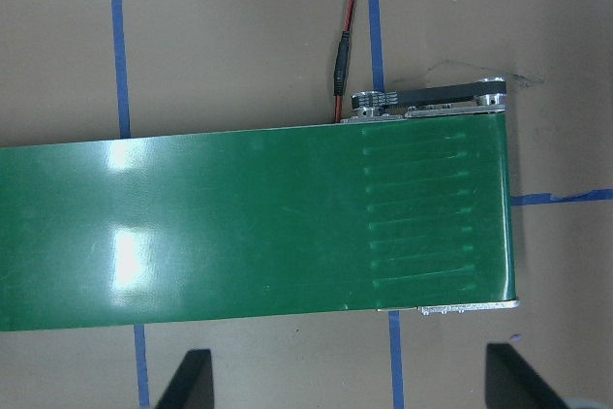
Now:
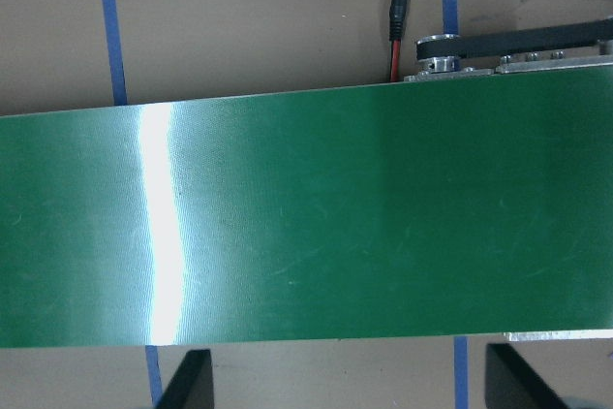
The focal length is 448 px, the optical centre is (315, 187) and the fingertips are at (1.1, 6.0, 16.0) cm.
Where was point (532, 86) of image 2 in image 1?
[428, 127]
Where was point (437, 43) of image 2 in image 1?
[365, 97]
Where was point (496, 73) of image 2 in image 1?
[404, 117]
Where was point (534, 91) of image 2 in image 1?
[430, 130]
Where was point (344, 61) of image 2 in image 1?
[300, 109]
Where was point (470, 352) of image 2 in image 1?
[402, 337]
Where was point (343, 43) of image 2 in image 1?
[299, 96]
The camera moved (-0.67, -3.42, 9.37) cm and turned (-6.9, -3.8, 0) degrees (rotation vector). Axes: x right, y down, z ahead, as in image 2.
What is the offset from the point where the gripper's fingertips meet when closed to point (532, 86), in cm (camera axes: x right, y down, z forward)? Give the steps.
Same point in image 1: (428, 127)
Lens distortion: small
Without the rotation = (428, 127) rotated by (6.9, 3.8, 0) degrees = (463, 69)
Disparity in x = 463 - 532 = -69 px
Pixels from centre = 463 - 315 = 148 px
Depth = (focal length * move right - pixels from centre * move ahead) / disparity = (448 * (-0.67) - 148 * 9.37) / (-69) = (-300.16 - 1386.76) / (-69) = -1686.92 / (-69) = 24.4 cm
Right of the camera = (x - centre x) * depth / focal length = (532 - 315) * 24.4 / 448 = 11.8 cm
Down from the camera = (y - centre y) * depth / focal length = (86 - 187) * 24.4 / 448 = -5.5 cm
Offset = (right, down, depth) - fingertips = (11.8, -5.5, 24.4) - (1.1, 6.0, 16.0) = (10.7, -11.5, 8.4) cm
Would the fingertips close on that exact spot? no
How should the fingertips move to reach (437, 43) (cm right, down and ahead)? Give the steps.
Same point in image 1: (365, 97)
Lens distortion: small
Without the rotation = (365, 97) rotated by (6.9, 3.8, 0) degrees = (398, 38)
Disparity in x = 398 - 437 = -39 px
Pixels from centre = 398 - 315 = 83 px
Depth = (focal length * move right - pixels from centre * move ahead) / disparity = (448 * (-0.67) - 83 * 9.37) / (-39) = (-300.16 - 777.71) / (-39) = -1077.87 / (-39) = 27.6 cm
Right of the camera = (x - centre x) * depth / focal length = (437 - 315) * 27.6 / 448 = 7.5 cm
Down from the camera = (y - centre y) * depth / focal length = (43 - 187) * 27.6 / 448 = -8.9 cm
Offset = (right, down, depth) - fingertips = (7.5, -8.9, 27.6) - (1.1, 6.0, 16.0) = (6.4, -14.9, 11.6) cm
Would the fingertips close on that exact spot? no
